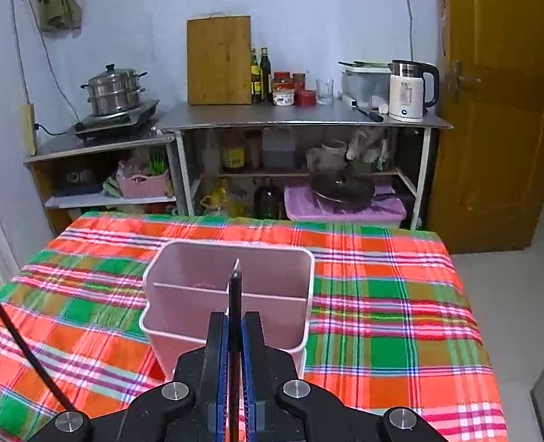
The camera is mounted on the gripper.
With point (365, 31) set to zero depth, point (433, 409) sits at -4 ft.
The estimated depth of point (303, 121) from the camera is 4 ft.
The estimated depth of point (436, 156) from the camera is 5 ft.
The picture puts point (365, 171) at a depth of 5 ft.
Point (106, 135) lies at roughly 4 ft from the camera.
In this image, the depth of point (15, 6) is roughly 3 ft.
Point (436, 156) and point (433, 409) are 4 ft apart.
